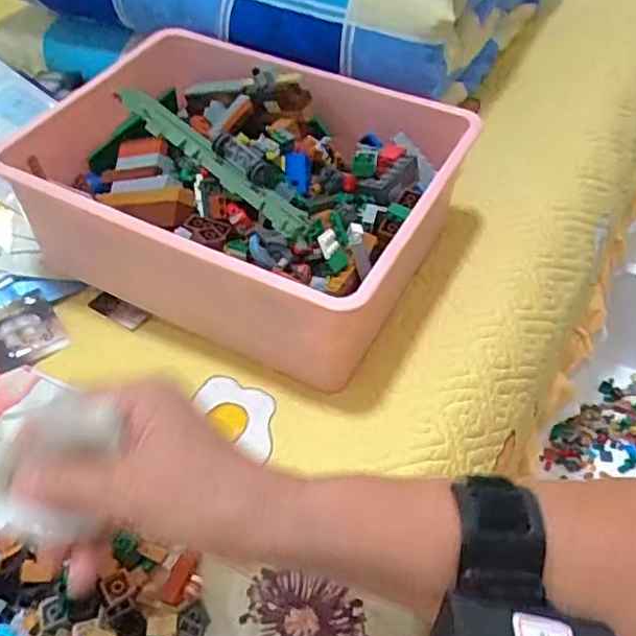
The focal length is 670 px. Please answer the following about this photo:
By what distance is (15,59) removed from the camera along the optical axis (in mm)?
762

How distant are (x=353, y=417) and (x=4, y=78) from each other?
17.73 inches

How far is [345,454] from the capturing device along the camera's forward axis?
17.38 inches

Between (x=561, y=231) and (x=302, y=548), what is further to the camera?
(x=561, y=231)

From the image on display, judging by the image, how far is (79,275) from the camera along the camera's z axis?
1.799ft

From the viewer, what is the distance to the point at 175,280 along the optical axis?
0.471 meters

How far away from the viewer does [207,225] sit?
0.461 metres

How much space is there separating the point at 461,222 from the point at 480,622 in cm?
39.6

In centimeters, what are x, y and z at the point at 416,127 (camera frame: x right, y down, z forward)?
(8.4, -16.3, 57.6)

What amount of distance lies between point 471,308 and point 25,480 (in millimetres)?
352

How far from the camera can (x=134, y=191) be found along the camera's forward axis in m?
0.499

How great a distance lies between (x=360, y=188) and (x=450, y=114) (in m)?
0.113

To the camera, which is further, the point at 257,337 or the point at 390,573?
the point at 257,337

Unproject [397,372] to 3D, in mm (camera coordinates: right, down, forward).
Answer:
(58, 40, 489)

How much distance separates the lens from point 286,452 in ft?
1.477

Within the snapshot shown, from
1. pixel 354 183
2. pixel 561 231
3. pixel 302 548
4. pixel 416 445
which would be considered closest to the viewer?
pixel 302 548

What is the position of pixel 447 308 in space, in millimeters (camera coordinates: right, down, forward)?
(101, -7, 527)

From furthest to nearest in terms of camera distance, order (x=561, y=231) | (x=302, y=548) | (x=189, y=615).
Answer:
(x=561, y=231), (x=189, y=615), (x=302, y=548)

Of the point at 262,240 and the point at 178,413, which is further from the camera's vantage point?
the point at 262,240

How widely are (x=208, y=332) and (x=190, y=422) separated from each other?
0.687ft

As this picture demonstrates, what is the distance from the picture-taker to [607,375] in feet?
3.265

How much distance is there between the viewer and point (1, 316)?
531 mm

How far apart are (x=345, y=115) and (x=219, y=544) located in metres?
0.418
